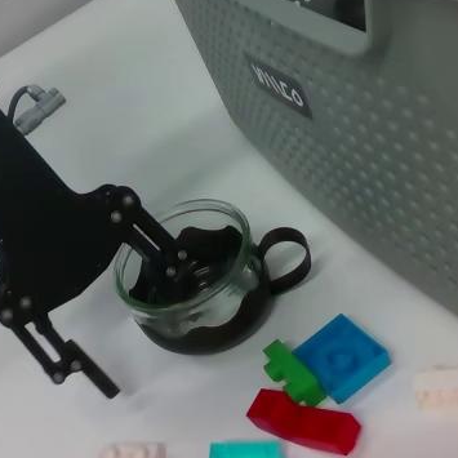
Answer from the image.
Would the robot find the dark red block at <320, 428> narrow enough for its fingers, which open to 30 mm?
Yes
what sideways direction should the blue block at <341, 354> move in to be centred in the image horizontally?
left
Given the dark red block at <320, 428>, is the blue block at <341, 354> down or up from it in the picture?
up
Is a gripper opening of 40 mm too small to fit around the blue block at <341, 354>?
No
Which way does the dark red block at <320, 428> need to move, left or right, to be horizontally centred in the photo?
left
